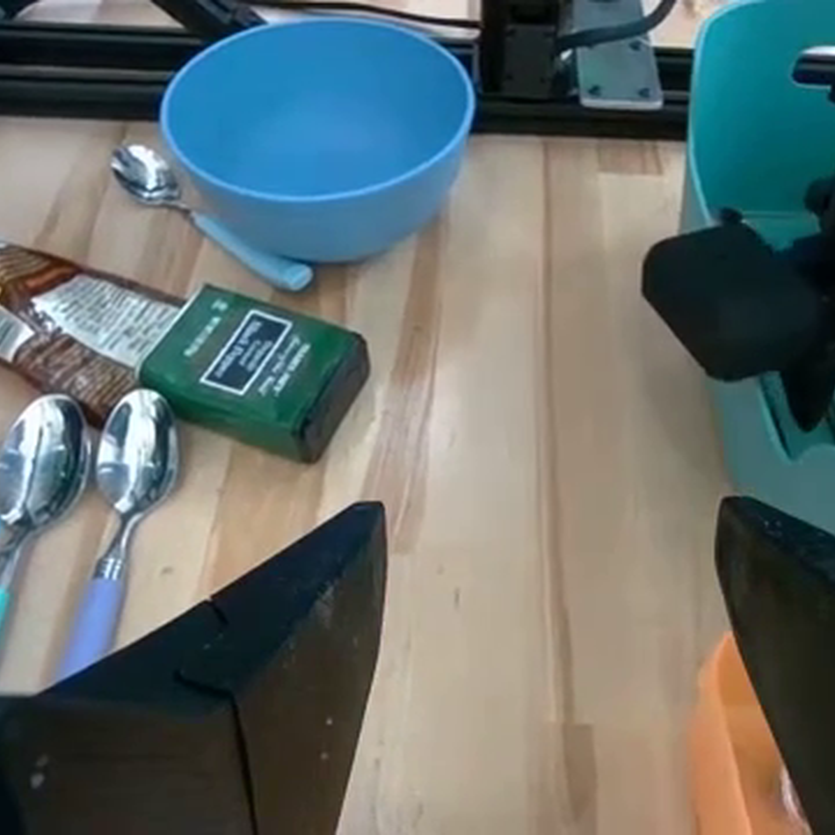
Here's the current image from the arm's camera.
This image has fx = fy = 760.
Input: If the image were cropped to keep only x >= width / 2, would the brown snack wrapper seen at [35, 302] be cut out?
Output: yes
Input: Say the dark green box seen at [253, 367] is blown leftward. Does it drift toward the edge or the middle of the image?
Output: the edge
